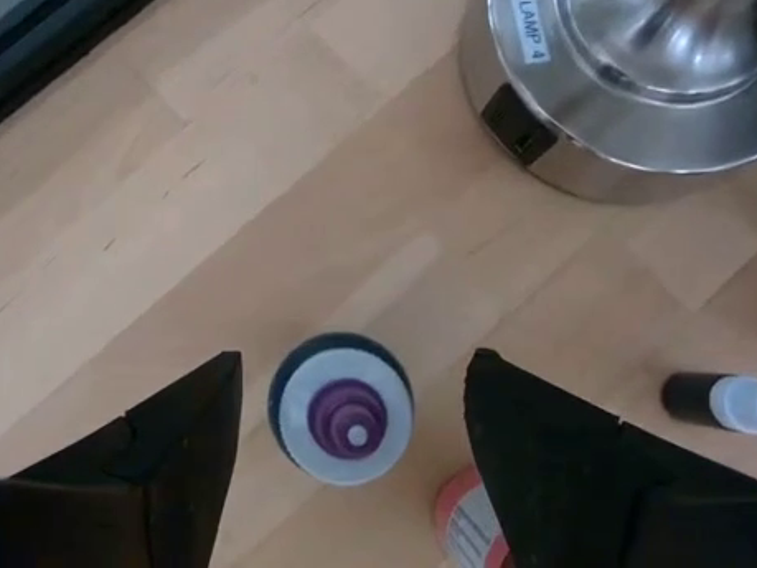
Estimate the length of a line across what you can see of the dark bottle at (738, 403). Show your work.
True size ≈ 1.8 cm
Edges: (736, 431), (742, 375)
Size in the image = sqrt((742 - 736)^2 + (431 - 375)^2) = 56 px
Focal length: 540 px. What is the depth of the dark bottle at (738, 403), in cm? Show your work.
Distance from the camera = focal length * true size / size in the image = 540 * 1.8 / 56 = 17.4 cm
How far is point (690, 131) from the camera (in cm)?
17.7
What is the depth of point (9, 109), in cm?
21.4
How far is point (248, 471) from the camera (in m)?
0.197
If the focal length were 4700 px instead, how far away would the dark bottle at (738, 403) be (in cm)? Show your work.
Distance from the camera = focal length * true size / size in the image = 4700 * 1.8 / 56 = 151.1 cm
